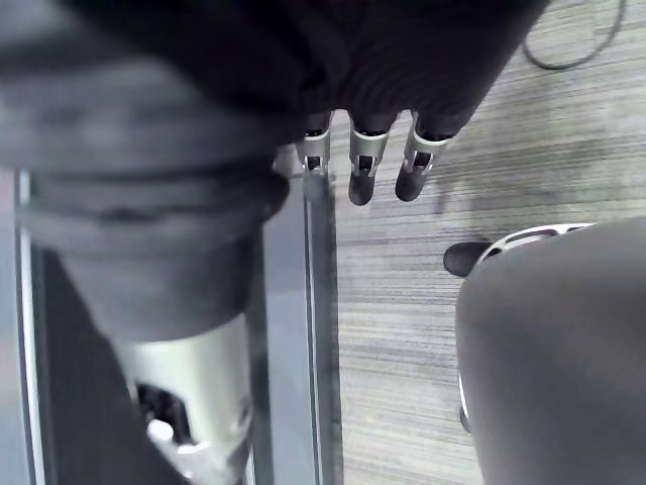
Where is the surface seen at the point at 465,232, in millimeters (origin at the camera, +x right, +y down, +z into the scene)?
(267, -39, 541)

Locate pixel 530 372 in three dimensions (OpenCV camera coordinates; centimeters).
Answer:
(9.4, 5.1, 13.3)

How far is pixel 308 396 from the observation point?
532 millimetres

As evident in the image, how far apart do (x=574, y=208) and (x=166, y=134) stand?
62.1 centimetres

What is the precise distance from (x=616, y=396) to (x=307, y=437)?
520mm

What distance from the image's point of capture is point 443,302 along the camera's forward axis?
56.2cm

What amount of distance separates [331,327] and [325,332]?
17mm

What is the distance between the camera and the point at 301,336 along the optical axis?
0.533 meters

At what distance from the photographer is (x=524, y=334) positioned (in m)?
0.141

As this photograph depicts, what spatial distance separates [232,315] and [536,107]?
62.0 centimetres

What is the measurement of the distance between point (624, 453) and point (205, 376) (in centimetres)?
14.1

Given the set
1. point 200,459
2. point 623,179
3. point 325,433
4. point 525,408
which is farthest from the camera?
point 325,433

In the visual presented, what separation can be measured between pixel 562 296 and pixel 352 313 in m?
0.498

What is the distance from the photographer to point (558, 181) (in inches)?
19.23

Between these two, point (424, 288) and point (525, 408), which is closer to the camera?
point (525, 408)

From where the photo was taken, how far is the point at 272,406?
559 millimetres

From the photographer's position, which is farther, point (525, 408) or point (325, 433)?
point (325, 433)

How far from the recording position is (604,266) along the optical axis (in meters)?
0.138

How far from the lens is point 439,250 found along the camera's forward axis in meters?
0.559

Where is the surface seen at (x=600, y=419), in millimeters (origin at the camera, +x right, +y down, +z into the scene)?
(104, 60, 109)

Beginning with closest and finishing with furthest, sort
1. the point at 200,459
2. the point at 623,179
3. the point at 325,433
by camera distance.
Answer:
the point at 200,459, the point at 623,179, the point at 325,433

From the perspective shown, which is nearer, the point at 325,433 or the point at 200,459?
the point at 200,459

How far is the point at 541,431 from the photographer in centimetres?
12.1
